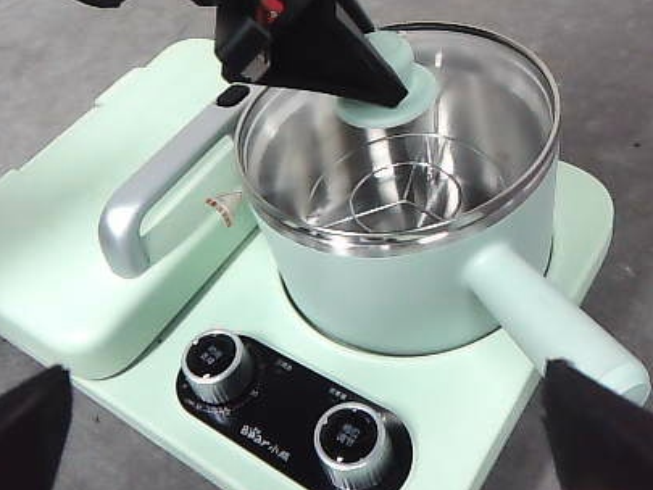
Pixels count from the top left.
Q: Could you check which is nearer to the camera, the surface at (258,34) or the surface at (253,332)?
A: surface at (258,34)
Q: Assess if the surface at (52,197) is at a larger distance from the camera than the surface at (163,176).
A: Yep.
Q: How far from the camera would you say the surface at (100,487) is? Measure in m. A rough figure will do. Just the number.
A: 0.42
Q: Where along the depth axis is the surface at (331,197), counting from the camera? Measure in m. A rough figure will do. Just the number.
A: 0.38
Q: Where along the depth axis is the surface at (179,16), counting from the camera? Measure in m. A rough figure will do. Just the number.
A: 0.75
